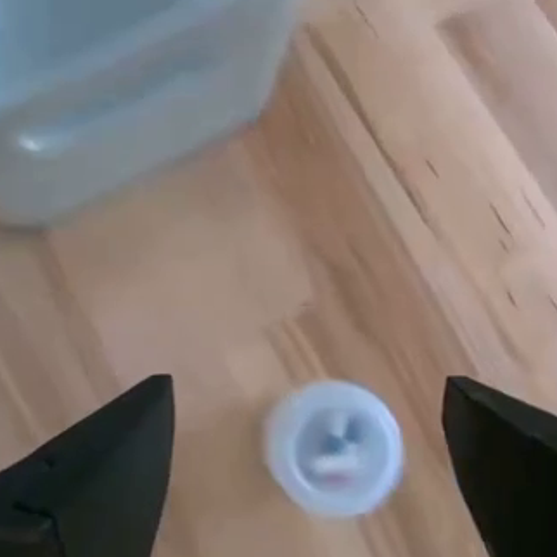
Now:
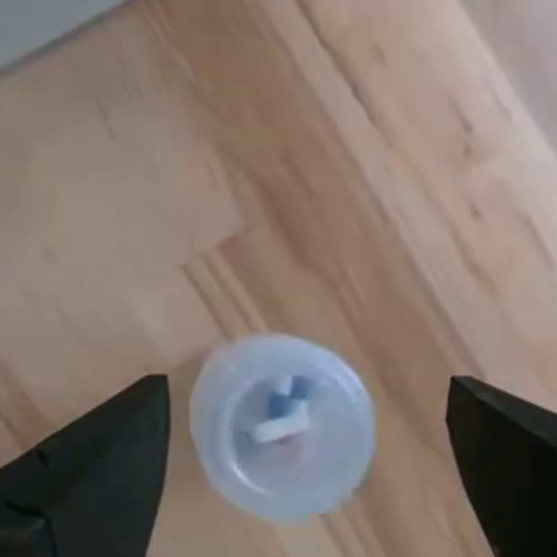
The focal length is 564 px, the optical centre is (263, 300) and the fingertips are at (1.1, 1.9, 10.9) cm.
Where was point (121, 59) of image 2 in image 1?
[229, 169]
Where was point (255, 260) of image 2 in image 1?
[323, 326]
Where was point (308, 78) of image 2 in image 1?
[373, 184]
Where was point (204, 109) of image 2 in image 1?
[290, 208]
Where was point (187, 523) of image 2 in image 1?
[258, 533]
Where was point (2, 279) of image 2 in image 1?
[128, 331]
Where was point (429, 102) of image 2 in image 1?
[474, 207]
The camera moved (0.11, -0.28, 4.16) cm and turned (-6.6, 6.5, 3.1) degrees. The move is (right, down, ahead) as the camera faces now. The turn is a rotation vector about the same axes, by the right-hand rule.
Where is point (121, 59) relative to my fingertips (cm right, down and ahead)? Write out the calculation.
Same point in image 1: (229, 169)
Lens distortion: small
Without the rotation = (229, 169) rotated by (6.6, -6.5, -3.1) degrees = (152, 100)
Parallax in y = 100 - 59 = 41 px
Pixels from centre = 100 - 300 = -200 px
Depth = (focal length * move down - pixels from centre * move ahead) / parallax = (564 * (-0.28) - (-200) * 4.16) / 41 = (-157.92 - (-832)) / 41 = 674.08 / 41 = 16.4 cm
Right of the camera = (x - centre x) * depth / focal length = (121 - 263) * 16.4 / 564 = -4.1 cm
Down from the camera = (y - centre y) * depth / focal length = (59 - 300) * 16.4 / 564 = -7.0 cm
From the fingertips = (right, down, depth) - fingertips = (-4.1, -7.0, 16.4) - (1.1, 1.9, 10.9) = (-5.2, -8.9, 5.5) cm
Would closing now pinch that exact spot? no
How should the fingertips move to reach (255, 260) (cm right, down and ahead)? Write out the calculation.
Same point in image 1: (323, 326)
Lens distortion: small
Without the rotation = (323, 326) rotated by (6.6, -6.5, -3.1) degrees = (258, 259)
Parallax in x = 258 - 255 = 3 px, too small to triangulate
Depth by eye ~ 16.2 cm
Right of the camera = (x - centre x) * depth / focal length = (255 - 263) * 16.2 / 564 = -0.2 cm
Down from the camera = (y - centre y) * depth / focal length = (260 - 300) * 16.2 / 564 = -1.1 cm
From the fingertips = (right, down, depth) - fingertips = (-0.2, -1.1, 16.2) - (1.1, 1.9, 10.9) = (-1.3, -3.0, 5.3) cm
Would closing now pinch that exact spot? no
